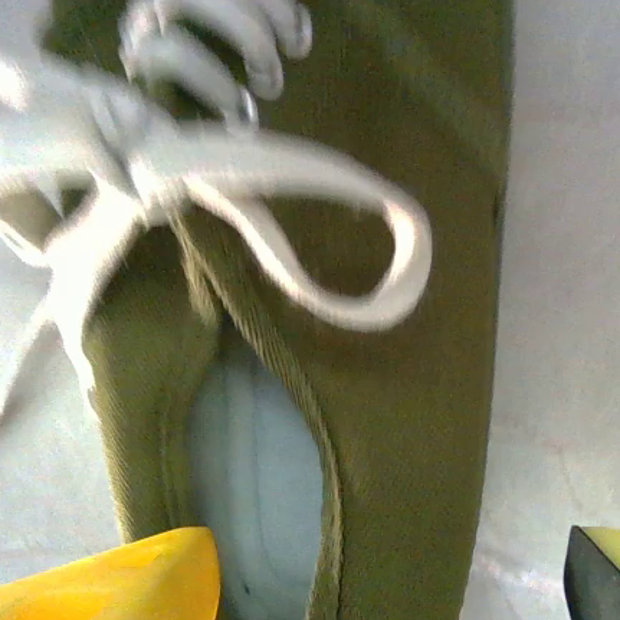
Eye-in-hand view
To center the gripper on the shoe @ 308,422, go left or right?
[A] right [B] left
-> B
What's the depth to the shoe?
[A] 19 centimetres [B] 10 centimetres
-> B
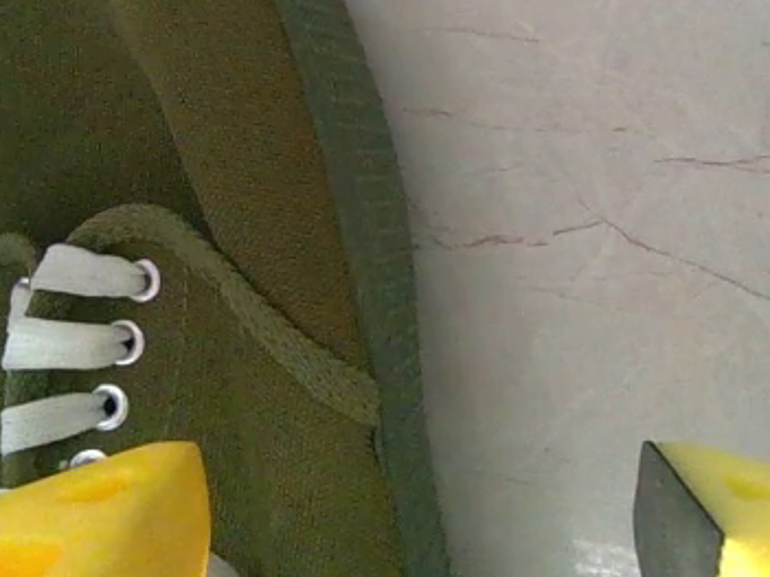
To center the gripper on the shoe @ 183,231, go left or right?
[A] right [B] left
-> B
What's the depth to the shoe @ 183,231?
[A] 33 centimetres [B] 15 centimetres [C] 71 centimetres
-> B
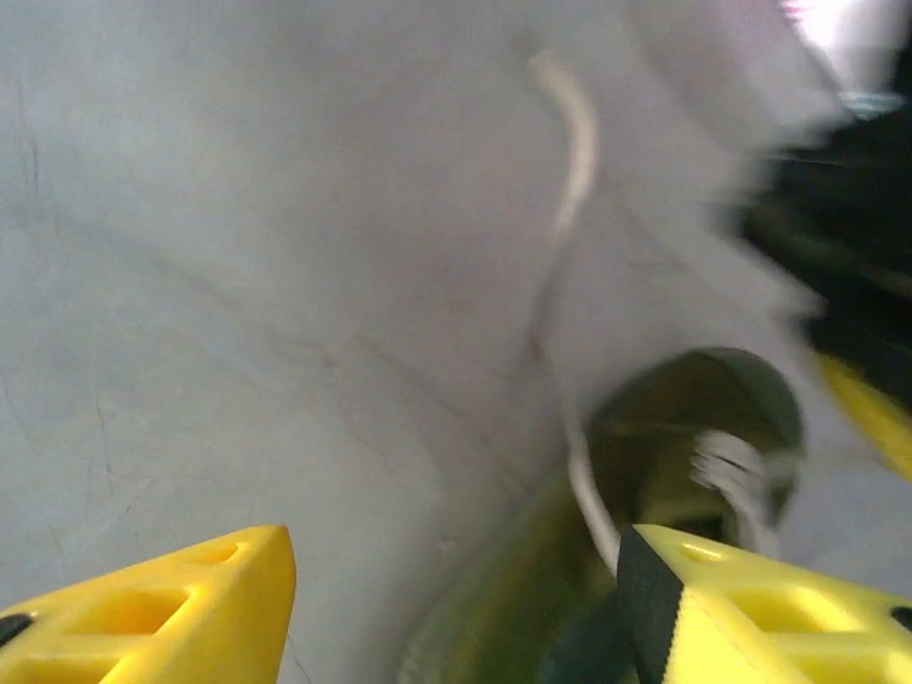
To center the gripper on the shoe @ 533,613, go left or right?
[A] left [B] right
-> B
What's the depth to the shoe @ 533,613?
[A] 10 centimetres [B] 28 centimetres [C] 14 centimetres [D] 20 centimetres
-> D
